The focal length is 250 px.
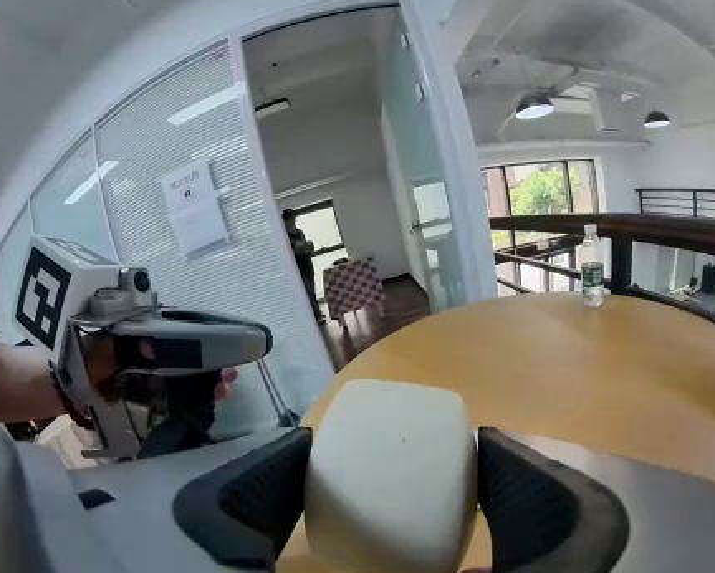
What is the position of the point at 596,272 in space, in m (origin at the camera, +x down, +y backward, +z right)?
(-0.050, -0.475, 0.615)

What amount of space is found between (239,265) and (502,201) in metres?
5.215

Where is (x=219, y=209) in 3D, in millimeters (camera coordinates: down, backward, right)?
(-407, -1247, -731)

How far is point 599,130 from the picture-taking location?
2.297 metres

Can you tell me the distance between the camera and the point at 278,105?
8.856 feet

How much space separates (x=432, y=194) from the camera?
144.4 centimetres

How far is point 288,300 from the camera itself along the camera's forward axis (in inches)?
53.26

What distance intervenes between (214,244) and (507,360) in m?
1.422

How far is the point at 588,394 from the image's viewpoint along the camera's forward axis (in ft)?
0.923

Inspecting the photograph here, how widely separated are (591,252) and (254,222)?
4.591ft

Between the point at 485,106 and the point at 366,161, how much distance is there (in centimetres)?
232.5

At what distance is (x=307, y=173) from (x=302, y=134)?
0.630 meters

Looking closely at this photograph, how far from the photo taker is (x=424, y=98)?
3.732ft

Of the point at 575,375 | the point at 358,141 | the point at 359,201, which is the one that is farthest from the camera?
the point at 359,201

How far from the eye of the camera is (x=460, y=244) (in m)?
1.240

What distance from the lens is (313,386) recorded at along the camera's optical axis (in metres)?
1.465

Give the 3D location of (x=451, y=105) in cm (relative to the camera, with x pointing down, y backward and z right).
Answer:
(-94.0, -107.5, 44.3)

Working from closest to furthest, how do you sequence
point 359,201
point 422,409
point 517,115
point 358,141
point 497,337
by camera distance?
point 422,409 → point 497,337 → point 517,115 → point 358,141 → point 359,201

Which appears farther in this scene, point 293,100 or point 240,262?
point 293,100

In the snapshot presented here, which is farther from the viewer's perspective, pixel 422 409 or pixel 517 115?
pixel 517 115

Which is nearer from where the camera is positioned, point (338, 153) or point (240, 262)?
point (240, 262)

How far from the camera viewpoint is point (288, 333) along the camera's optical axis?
4.569 feet

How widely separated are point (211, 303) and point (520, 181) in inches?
231.53
